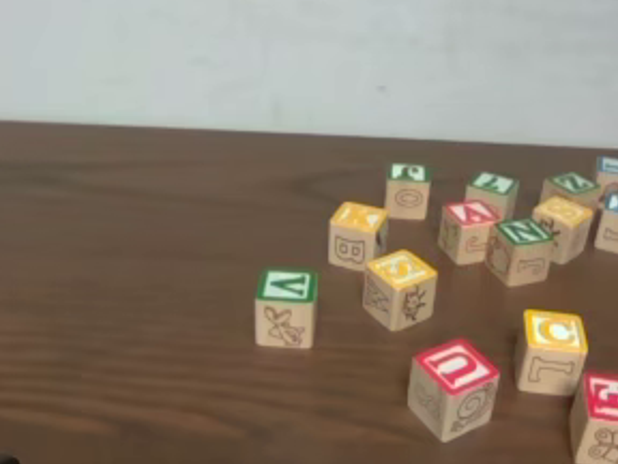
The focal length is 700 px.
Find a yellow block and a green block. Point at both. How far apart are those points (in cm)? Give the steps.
Yellow block: pixel (554, 331), depth: about 34.9 cm
Green block: pixel (286, 284), depth: about 37.0 cm
Offset in the image plane: about 13.8 cm
Depth offset = 37.0 - 34.9 = 2.1 cm
Straight-line distance = sqrt(offset in the image plane^2 + depth offset^2) = sqrt(13.8^2 + 2.1^2) = 14.0 cm
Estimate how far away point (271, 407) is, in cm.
33.6
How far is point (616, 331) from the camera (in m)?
0.400
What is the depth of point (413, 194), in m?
0.489
